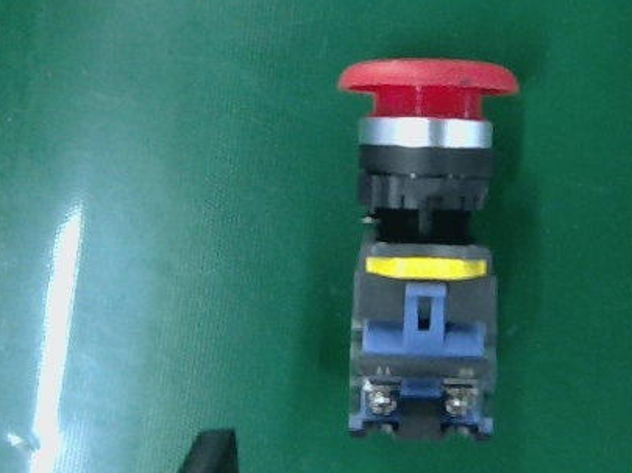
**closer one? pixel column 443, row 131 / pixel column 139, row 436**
pixel column 443, row 131

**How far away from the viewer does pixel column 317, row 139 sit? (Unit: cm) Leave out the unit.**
17.8

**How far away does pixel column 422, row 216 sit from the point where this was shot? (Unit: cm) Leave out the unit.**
15.7

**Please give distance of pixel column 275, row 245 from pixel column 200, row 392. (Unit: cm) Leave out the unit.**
4.1

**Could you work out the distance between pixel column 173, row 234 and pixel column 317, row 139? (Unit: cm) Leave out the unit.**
4.3

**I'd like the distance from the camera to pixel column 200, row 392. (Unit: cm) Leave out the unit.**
18.5

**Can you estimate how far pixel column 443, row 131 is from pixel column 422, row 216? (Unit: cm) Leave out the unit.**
1.9

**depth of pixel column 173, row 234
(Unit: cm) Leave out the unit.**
18.4

